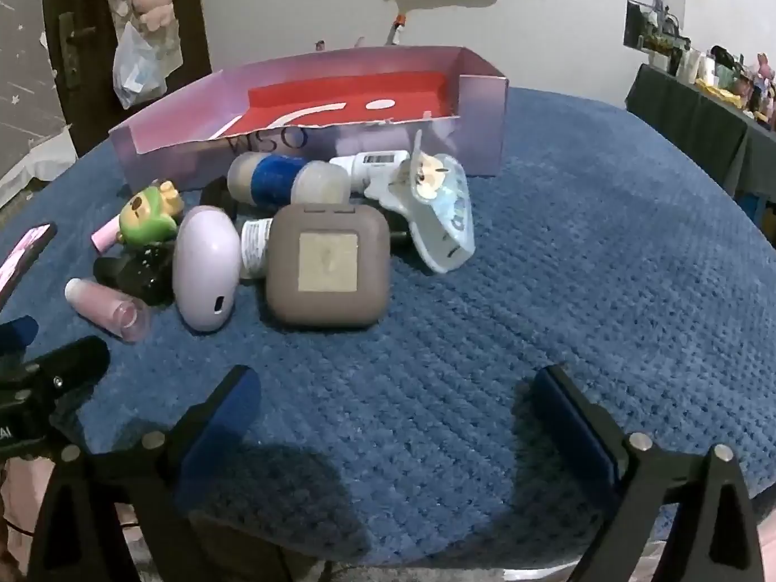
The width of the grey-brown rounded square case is 4.9 cm.
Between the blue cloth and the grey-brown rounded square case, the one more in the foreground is the blue cloth.
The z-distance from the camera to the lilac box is 20.8 cm.
